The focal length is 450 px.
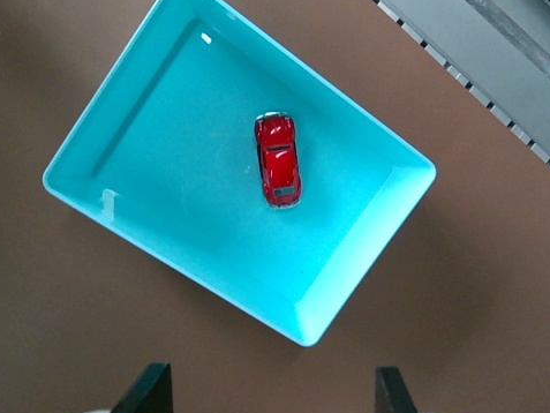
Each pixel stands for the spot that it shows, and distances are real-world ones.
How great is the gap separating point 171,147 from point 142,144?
0.033m

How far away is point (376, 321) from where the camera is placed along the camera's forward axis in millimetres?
591

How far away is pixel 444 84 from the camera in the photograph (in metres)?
0.553

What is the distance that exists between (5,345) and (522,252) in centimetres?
68.0

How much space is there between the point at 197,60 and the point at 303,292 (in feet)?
1.017

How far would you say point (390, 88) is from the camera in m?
0.549

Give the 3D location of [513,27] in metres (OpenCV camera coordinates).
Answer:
(0.720, -0.542, 1.306)

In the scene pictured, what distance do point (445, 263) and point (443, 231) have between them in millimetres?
45

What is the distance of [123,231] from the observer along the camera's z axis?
17.71 inches

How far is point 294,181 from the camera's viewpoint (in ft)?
1.705

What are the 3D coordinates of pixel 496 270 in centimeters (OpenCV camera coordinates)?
(30.8, 8.9, 59.6)

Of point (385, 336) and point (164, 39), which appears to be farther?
point (385, 336)

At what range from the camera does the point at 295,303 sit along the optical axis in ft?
1.872

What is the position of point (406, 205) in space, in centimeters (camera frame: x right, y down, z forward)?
(14.2, -0.1, 47.3)

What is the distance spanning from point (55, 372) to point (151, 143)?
0.308 meters

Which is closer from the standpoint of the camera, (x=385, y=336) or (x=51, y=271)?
(x=51, y=271)

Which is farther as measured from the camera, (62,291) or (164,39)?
(62,291)

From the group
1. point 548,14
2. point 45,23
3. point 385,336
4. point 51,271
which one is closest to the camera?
point 45,23

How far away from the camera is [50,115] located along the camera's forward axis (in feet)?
1.719

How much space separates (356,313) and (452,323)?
0.463 feet

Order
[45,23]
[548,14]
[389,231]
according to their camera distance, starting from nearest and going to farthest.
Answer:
[389,231] → [45,23] → [548,14]

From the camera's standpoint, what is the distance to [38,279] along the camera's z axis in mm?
546

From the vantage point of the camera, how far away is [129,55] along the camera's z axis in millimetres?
435
